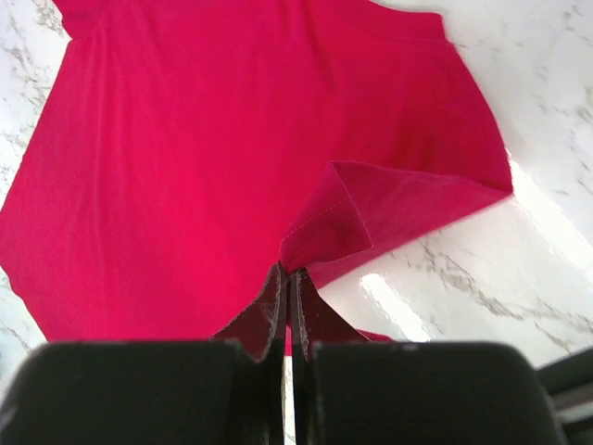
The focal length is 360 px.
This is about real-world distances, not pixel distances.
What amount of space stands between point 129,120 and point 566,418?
49.4 cm

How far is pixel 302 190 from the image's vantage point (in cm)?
32.9

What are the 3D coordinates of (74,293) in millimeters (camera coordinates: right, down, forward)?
(-318, 101, 518)

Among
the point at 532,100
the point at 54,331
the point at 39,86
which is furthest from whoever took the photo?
the point at 54,331

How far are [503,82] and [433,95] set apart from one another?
0.152ft

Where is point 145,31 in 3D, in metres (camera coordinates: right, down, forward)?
(-0.153, -0.196, 0.368)

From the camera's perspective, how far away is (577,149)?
23.9 cm

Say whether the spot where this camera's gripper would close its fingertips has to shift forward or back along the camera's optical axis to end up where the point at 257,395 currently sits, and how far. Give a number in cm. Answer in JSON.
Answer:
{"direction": "back", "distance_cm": 9.7}

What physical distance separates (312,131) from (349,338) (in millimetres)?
259

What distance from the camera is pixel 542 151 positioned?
248mm

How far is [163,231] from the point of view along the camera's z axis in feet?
1.363

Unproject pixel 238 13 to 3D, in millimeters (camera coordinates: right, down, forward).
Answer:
(-50, -187, 320)

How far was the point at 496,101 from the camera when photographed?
0.831ft

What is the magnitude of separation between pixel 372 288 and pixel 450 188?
11.9 cm

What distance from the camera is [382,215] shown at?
234 mm

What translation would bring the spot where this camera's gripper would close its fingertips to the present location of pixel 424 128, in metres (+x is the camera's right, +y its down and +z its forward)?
(0.101, -0.093, 0.127)

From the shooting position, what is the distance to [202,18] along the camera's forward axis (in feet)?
1.103

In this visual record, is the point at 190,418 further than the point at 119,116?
No

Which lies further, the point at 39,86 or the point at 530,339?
the point at 39,86

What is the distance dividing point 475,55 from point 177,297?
37.9cm

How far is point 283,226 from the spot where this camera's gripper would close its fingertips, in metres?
0.198

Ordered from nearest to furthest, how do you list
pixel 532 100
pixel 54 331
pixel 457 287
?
pixel 532 100, pixel 457 287, pixel 54 331

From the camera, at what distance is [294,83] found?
1.020 ft

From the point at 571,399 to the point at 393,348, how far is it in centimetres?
33.6

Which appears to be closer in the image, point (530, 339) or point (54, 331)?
point (530, 339)

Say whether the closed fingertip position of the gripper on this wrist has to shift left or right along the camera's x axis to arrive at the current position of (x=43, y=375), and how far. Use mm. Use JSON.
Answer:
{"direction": "left", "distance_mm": 21}

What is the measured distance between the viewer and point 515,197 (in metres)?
0.261
